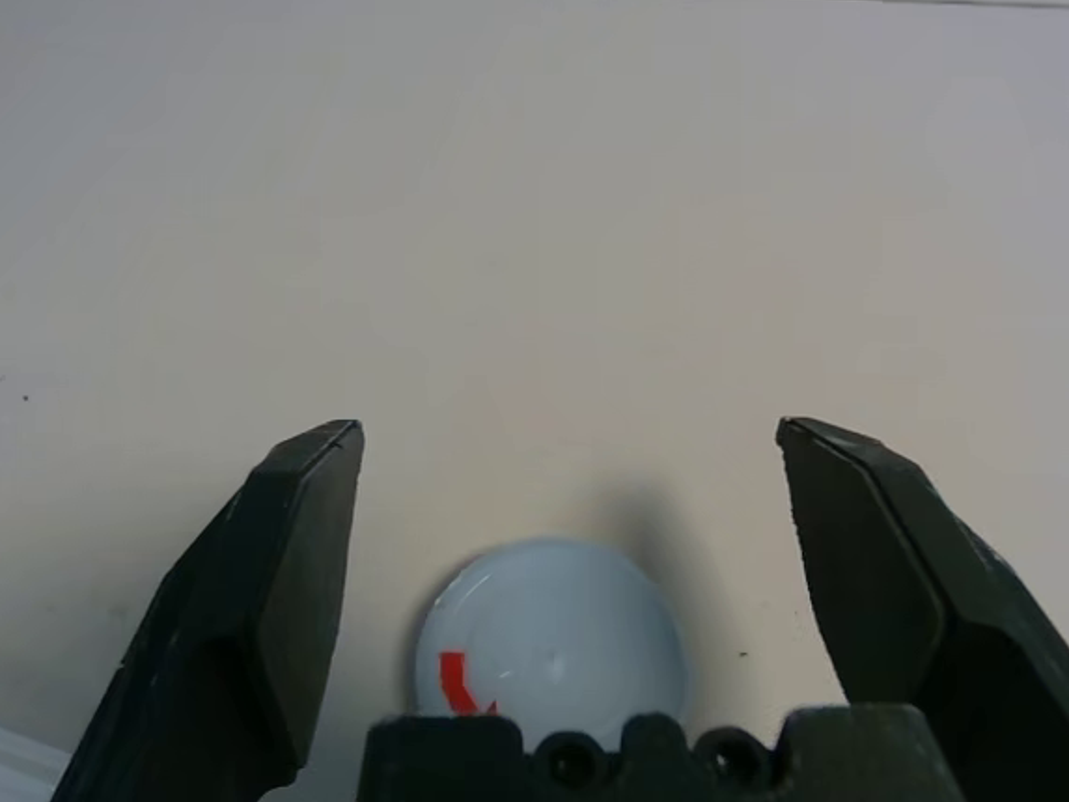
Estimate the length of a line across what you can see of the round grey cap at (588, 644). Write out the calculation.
Actual size ~ 5.8 cm
Opposite edges: (417, 641), (682, 647)
Apparent size = sqrt((682 - 417)**2 + (647 - 641)**2) = 265 px
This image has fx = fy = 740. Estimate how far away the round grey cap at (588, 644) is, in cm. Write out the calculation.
Distance = focal length * actual size / apparent size = 740 * 5.8 / 265 = 16.2 cm
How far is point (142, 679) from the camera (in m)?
0.072
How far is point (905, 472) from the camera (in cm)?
9.8
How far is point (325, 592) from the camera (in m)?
0.106
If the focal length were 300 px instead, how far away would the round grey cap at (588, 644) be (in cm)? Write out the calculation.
Distance = focal length * actual size / apparent size = 300 * 5.8 / 265 = 6.6 cm
